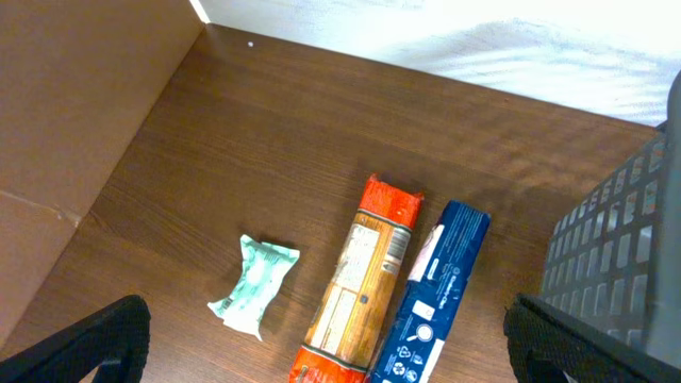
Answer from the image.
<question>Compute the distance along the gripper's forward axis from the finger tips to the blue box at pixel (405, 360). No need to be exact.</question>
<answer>18cm.</answer>
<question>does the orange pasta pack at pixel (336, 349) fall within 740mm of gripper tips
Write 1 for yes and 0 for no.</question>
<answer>1</answer>
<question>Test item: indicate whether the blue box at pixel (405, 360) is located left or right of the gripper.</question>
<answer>Right.</answer>
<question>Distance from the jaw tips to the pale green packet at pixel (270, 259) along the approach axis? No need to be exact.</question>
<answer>30cm.</answer>
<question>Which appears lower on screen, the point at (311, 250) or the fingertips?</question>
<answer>The fingertips.</answer>
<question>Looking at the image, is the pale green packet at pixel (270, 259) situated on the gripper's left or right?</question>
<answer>Left.</answer>
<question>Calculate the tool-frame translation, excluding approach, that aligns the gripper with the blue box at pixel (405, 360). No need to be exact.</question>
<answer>Right by 7cm / down by 25cm.</answer>
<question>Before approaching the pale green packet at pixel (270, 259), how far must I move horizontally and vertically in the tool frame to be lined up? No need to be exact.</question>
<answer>Left by 9cm / down by 21cm.</answer>
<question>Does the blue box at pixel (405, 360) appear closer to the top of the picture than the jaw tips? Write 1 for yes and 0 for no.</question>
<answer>0.</answer>
